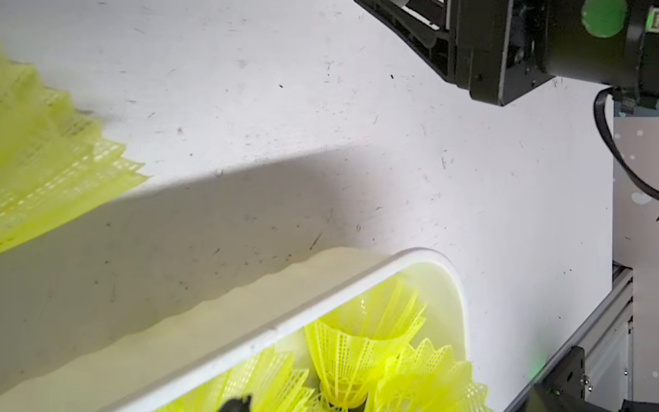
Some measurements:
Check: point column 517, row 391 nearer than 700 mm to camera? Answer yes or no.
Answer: Yes.
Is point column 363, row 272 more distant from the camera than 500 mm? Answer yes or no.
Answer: No.
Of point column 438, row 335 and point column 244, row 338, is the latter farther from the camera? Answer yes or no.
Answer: No.
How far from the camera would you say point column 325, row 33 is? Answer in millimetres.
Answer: I'd say 239 mm.
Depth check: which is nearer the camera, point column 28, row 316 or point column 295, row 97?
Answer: It's point column 28, row 316.
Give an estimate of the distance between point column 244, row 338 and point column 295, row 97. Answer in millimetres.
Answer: Straight line: 117 mm.
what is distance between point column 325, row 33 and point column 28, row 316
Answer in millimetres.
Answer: About 166 mm, straight-line.
